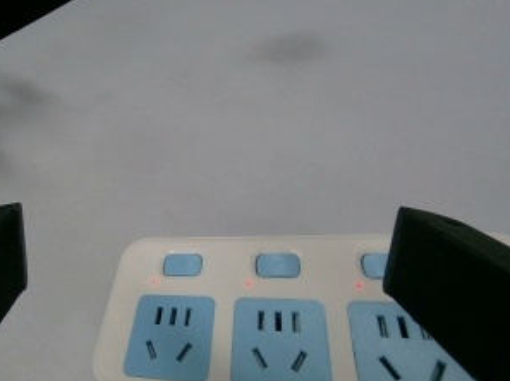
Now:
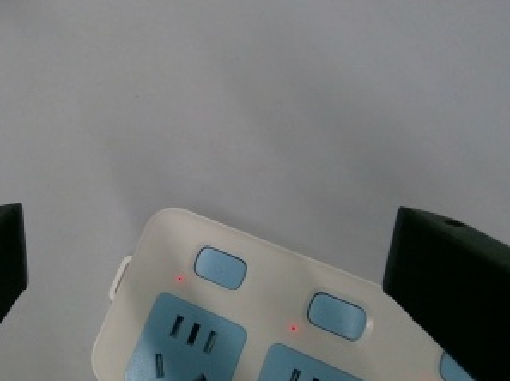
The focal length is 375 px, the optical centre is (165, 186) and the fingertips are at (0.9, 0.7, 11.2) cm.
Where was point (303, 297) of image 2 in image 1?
[248, 262]
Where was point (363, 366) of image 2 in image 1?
[309, 290]
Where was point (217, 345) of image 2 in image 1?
[193, 317]
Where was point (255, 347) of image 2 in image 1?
[223, 307]
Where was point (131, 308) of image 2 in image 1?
[120, 314]
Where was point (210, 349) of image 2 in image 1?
[189, 322]
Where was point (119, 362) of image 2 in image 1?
[117, 359]
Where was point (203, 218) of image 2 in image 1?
[162, 239]
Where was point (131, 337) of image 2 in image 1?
[124, 335]
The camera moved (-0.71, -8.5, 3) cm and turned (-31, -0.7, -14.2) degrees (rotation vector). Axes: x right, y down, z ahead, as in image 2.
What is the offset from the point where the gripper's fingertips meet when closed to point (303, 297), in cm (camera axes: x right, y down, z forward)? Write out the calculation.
Match in image 1: (248, 262)
Lens distortion: small
Without the rotation = (248, 262) rotated by (31, 0.7, 14.2) degrees = (259, 75)
Shift in y = 75 - 297 = -222 px
Pixels from centre = 75 - 186 = -111 px
Depth = (focal length * move down - pixels from centre * move ahead) / shift = (375 * (-8.5) - (-111) * 3) / (-222) = (-3187.5 - (-333)) / (-222) = -2854.5 / (-222) = 12.9 cm
Right of the camera = (x - centre x) * depth / focal length = (303 - 165) * 12.9 / 375 = 4.7 cm
Down from the camera = (y - centre y) * depth / focal length = (297 - 186) * 12.9 / 375 = 3.8 cm
Offset = (right, down, depth) - fingertips = (4.7, 3.8, 12.9) - (0.9, 0.7, 11.2) = (3.8, 3.1, 1.7) cm
Between the fingers? no
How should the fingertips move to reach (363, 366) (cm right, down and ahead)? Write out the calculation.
Match in image 1: (309, 290)
Lens distortion: small
Without the rotation = (309, 290) rotated by (31, 0.7, 14.2) degrees = (307, 117)
Shift in y = 117 - 366 = -249 px
Pixels from centre = 117 - 186 = -69 px
Depth = (focal length * move down - pixels from centre * move ahead) / shift = (375 * (-8.5) - (-69) * 3) / (-249) = (-3187.5 - (-207)) / (-249) = -2980.5 / (-249) = 12.0 cm
Right of the camera = (x - centre x) * depth / focal length = (363 - 165) * 12.0 / 375 = 6.3 cm
Down from the camera = (y - centre y) * depth / focal length = (366 - 186) * 12.0 / 375 = 5.8 cm
Offset = (right, down, depth) - fingertips = (6.3, 5.8, 12.0) - (0.9, 0.7, 11.2) = (5.4, 5.1, 0.8) cm
Between the fingers? no
